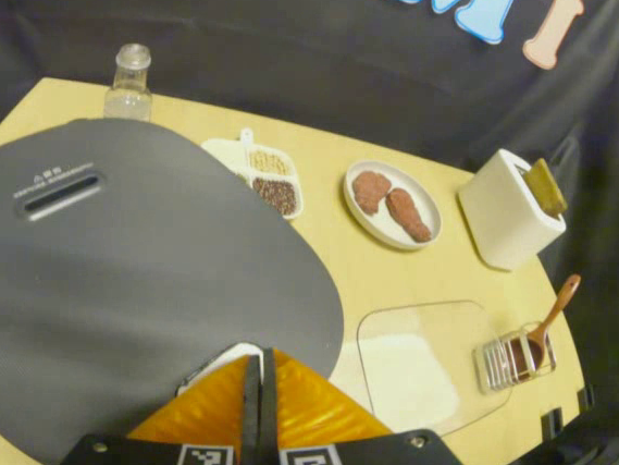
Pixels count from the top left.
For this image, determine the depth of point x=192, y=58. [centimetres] Approximately 56.9 cm.
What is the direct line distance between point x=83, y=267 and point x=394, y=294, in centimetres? My estimate is 48.9 cm.
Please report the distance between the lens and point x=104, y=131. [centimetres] Approximately 19.5 cm.
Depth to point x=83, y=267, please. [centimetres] 14.7 cm or so.
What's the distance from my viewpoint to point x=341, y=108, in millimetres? Point x=341, y=108 sits about 764 mm away.
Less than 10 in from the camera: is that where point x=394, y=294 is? No.
